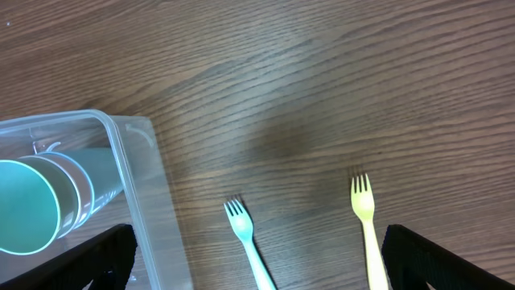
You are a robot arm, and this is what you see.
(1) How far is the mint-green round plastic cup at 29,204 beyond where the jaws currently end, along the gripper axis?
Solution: Around 9.9 centimeters forward.
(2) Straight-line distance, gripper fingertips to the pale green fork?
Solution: 24.3 centimeters.
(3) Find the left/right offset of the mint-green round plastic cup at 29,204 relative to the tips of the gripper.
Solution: 18.6 centimeters to the left to line up with the mint-green round plastic cup at 29,204.
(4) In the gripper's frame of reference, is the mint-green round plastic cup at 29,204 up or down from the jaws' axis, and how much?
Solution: The gripper's vertical error to the mint-green round plastic cup at 29,204, expressed in its own frame, is 6.2 centimeters down.
